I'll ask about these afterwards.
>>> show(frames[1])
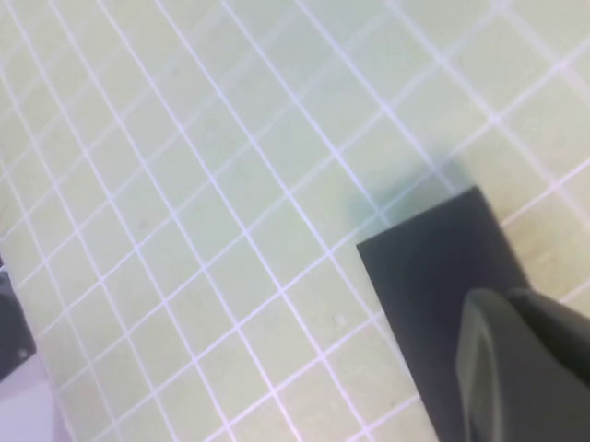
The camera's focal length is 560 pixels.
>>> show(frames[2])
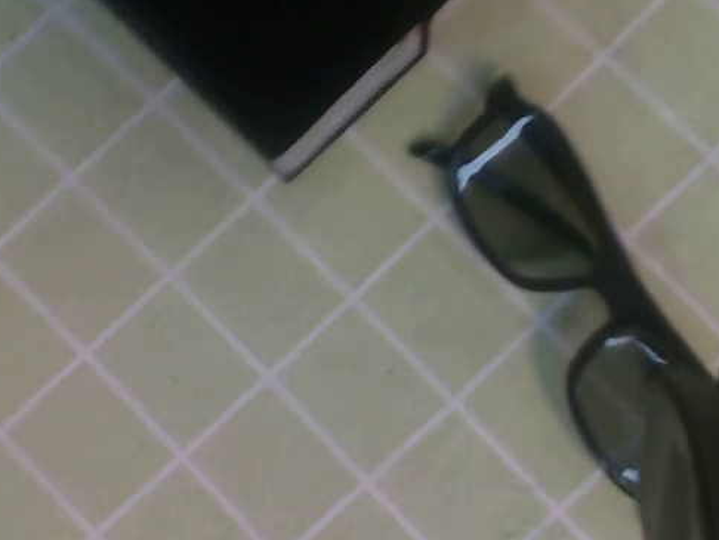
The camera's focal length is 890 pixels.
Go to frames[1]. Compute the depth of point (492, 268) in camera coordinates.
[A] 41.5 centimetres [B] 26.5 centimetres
B
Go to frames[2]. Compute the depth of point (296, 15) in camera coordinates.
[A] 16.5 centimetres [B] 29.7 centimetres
B
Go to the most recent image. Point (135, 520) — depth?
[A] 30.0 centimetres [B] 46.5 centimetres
A
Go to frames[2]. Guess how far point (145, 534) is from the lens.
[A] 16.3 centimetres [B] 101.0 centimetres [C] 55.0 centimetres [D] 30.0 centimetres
D
